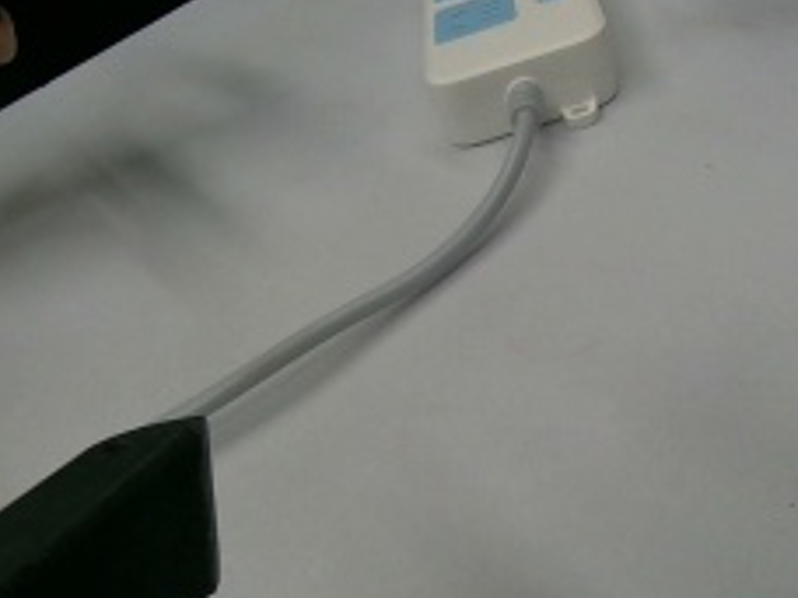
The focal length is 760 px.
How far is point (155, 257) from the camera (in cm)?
31.3
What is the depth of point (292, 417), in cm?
22.8
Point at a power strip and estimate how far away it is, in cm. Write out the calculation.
Pixel: (512, 15)
Opposite edges: (428, 59), (604, 28)
Size in pixels = √((604 − 428)² + (59 − 28)²) = 179 px
Actual size ≈ 6.6 cm
Depth = focal length × actual size / size in pixels = 760 × 6.6 / 179 = 28.0 cm
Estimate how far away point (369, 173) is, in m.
0.302
